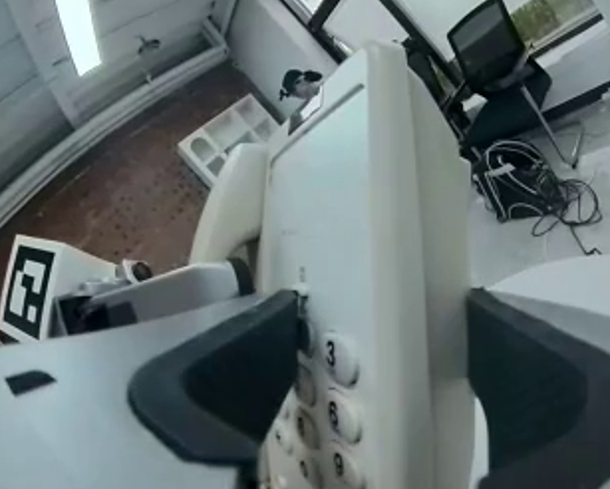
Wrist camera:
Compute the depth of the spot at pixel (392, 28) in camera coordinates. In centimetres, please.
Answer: 203.7 cm
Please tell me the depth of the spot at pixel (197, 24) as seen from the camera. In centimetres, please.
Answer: 281.4 cm
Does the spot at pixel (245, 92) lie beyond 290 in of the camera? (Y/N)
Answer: N
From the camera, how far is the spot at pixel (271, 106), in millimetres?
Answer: 3496 mm
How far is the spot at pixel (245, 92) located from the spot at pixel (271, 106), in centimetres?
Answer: 36.4 cm
